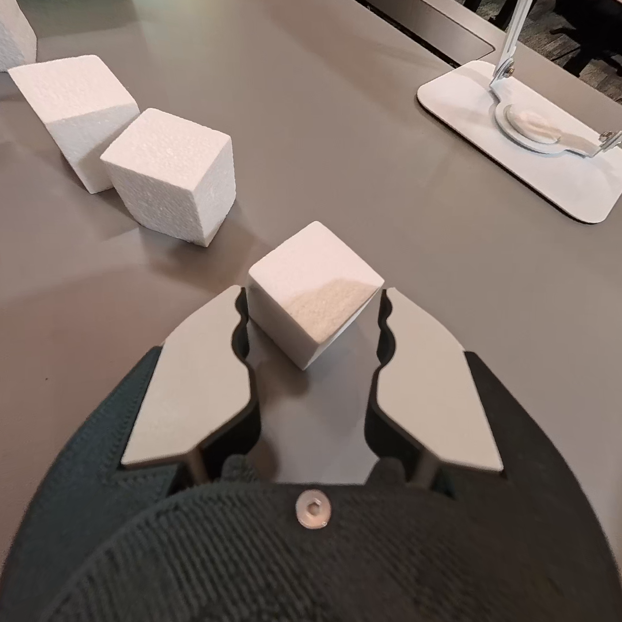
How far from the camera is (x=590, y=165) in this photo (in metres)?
0.306

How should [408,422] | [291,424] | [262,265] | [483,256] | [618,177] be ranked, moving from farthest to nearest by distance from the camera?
[618,177], [483,256], [291,424], [262,265], [408,422]

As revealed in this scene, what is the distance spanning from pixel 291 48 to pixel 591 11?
6.047ft

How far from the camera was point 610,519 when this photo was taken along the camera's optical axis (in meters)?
0.164

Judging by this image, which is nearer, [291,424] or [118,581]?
[118,581]

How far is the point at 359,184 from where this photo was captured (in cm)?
24.1

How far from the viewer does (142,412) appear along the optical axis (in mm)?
72

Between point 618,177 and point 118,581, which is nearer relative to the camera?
point 118,581

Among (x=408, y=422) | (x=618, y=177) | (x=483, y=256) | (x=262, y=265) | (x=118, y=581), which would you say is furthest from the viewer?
(x=618, y=177)

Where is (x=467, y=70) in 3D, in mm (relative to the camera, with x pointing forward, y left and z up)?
(347, -190, 291)

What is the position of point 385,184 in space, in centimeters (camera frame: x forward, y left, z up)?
(24.6, -6.3, 10.7)

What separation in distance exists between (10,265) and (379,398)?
211mm

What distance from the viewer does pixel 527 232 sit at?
0.252 m

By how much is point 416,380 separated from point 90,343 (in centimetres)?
16.3

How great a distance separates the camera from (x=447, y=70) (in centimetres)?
34.8

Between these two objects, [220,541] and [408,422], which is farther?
[408,422]

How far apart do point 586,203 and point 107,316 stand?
0.408m

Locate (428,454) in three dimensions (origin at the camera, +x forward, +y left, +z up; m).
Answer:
(0.064, -0.026, -0.031)

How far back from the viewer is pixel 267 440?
152 millimetres

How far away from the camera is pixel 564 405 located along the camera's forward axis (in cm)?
18.9

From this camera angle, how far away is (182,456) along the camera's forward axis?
63mm

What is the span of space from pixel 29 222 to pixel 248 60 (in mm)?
245

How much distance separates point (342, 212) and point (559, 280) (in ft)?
0.606
